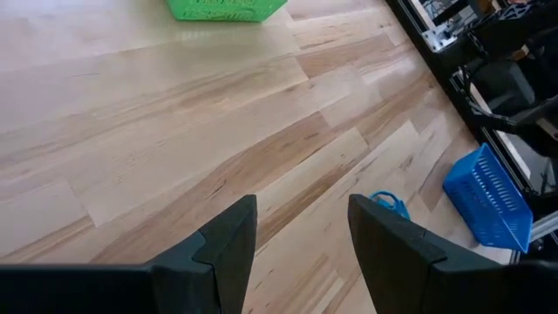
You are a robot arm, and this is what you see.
the blue basket @ (485,196) forward offset from the fingertips along the approach axis: 0.288 m
the blue basket @ (485,196) horizontal side vs hand: Right
